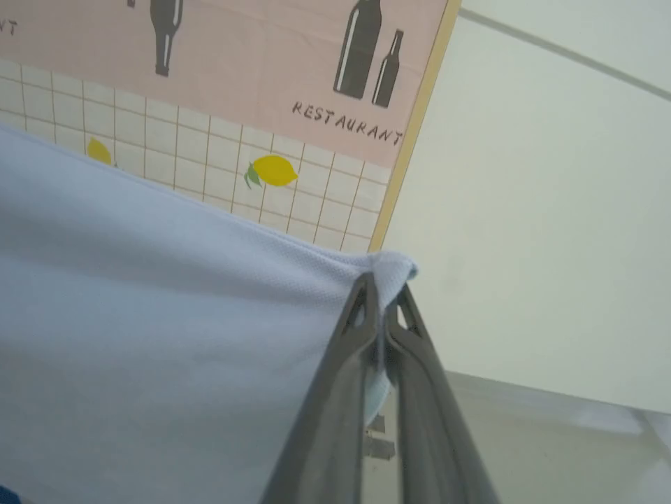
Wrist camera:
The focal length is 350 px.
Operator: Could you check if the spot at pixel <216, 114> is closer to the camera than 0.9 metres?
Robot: Yep
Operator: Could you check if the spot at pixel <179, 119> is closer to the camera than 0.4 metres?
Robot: Nope
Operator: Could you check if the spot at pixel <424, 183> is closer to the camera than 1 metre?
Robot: Yep
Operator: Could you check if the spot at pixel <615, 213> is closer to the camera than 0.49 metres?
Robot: Nope
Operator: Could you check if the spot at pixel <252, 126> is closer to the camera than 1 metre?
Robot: Yep
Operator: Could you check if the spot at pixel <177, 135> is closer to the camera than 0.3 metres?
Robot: Nope
